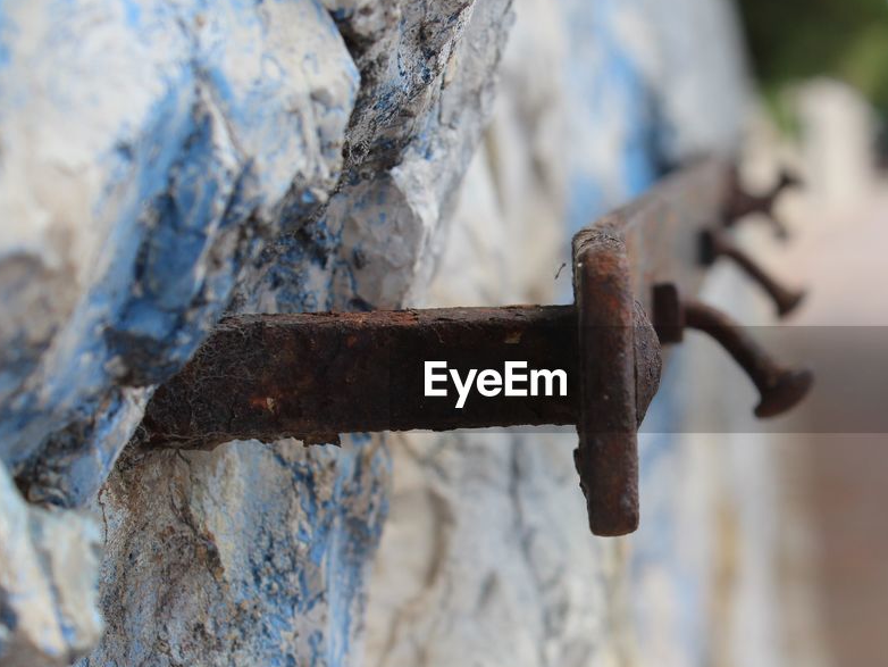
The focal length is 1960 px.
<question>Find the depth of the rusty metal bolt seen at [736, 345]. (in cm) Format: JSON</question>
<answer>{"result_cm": 71.7}</answer>
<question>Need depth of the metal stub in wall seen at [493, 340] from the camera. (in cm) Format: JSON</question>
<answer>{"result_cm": 53.5}</answer>
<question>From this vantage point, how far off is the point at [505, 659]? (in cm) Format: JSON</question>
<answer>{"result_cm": 73.7}</answer>
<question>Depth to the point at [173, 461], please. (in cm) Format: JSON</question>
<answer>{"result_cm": 57.4}</answer>
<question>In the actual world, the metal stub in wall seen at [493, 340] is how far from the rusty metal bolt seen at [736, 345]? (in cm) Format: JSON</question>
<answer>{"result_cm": 19.8}</answer>
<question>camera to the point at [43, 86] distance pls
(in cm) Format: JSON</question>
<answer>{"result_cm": 46.1}</answer>
